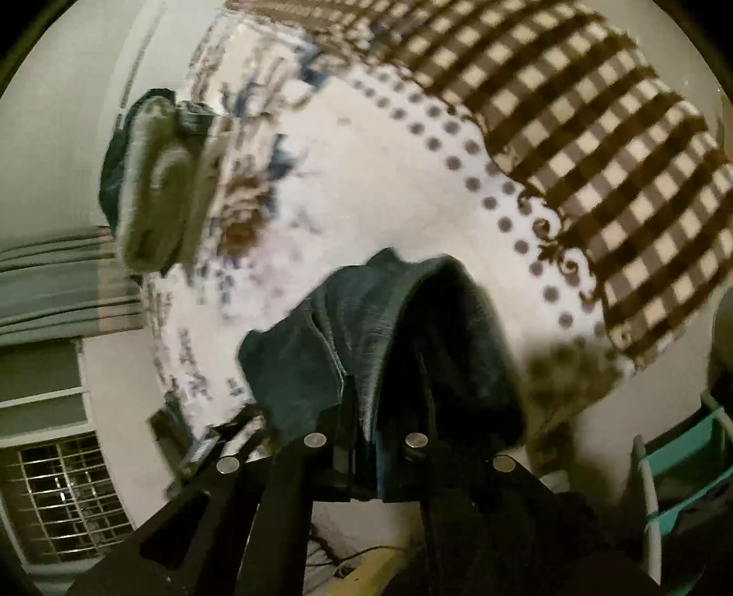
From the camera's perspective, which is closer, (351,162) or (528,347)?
(528,347)

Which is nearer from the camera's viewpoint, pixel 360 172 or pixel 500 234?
pixel 500 234

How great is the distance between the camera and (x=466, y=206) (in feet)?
0.653

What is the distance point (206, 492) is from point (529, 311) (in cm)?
21.2

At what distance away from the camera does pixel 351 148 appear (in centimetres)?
25.5

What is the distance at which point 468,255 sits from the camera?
0.205 metres

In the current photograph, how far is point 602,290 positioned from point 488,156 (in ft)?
0.431

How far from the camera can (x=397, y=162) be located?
227mm

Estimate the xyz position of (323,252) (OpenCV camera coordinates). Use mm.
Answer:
(-44, -63, 299)

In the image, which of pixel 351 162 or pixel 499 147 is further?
pixel 351 162

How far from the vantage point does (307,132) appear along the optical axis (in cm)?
28.7

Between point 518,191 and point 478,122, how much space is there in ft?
0.222

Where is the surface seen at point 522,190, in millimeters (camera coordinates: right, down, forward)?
(116, -87, 169)

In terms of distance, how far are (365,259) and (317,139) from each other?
0.524 ft

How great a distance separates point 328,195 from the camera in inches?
11.11

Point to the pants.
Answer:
(366,330)

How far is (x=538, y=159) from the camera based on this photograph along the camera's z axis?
15.5 centimetres

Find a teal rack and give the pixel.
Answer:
(682,481)

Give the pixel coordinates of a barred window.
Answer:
[63, 504]

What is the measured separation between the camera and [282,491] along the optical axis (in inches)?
2.27
